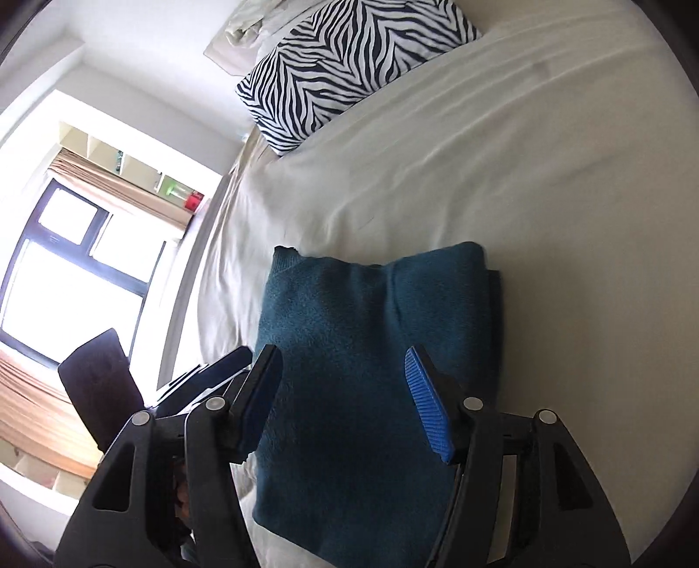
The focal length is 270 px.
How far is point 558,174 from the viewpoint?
0.145 m

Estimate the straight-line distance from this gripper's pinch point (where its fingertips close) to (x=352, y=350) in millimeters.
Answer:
50

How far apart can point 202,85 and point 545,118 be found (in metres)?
2.157

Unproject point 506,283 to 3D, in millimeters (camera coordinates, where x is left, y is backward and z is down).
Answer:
(-111, -160, 0)

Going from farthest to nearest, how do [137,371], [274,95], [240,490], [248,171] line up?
[137,371] > [248,171] > [274,95] > [240,490]

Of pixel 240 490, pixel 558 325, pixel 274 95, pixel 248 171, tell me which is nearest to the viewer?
pixel 558 325

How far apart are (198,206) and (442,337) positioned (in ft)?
8.211

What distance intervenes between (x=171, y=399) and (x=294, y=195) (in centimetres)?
39.4

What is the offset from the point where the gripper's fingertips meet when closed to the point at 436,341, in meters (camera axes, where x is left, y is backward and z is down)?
(-0.054, -0.022, -0.002)

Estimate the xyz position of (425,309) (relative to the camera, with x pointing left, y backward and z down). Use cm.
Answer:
(-5.2, -16.5, 1.7)

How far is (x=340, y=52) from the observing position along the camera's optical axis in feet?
1.319

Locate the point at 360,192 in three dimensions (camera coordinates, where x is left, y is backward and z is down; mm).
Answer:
(-22, -318, -111)

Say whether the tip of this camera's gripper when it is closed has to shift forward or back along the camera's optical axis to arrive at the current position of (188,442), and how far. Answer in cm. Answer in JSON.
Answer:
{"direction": "back", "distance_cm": 7.4}

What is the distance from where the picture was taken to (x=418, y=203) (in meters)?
0.245

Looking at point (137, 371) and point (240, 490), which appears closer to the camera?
point (240, 490)

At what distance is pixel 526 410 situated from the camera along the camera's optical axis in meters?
0.119

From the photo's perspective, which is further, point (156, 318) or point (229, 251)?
point (156, 318)

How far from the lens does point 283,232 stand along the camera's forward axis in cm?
43.1

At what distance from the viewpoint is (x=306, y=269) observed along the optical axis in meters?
0.253

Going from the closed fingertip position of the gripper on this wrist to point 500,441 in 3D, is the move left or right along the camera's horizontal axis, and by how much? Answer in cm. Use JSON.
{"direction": "right", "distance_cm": 4.2}

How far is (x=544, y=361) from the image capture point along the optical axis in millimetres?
123

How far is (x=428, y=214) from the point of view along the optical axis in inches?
9.12

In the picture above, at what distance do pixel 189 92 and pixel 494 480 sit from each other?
7.723ft

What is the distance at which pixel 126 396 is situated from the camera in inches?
5.68

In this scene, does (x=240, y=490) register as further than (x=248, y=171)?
No

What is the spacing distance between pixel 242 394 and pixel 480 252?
155mm

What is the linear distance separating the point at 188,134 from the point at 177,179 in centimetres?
39.4
